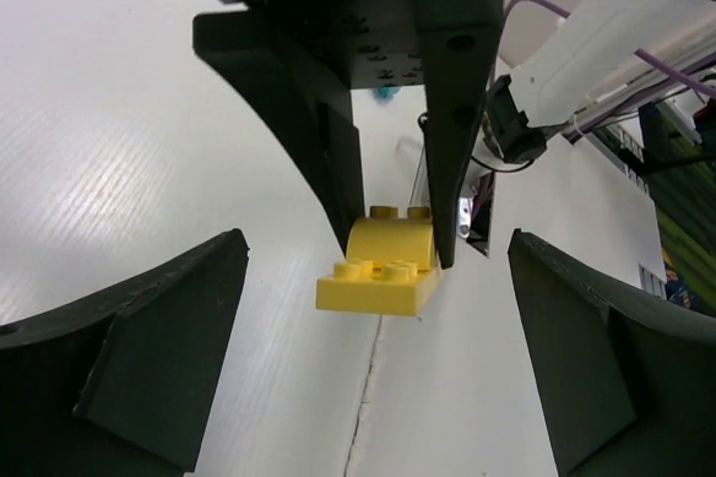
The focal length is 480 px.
Prompt: How far are you from the long yellow lego seen at [388, 275]? Measure from the fingertips. Use cm.
Response: Around 1.1 centimeters to the long yellow lego seen at [388, 275].

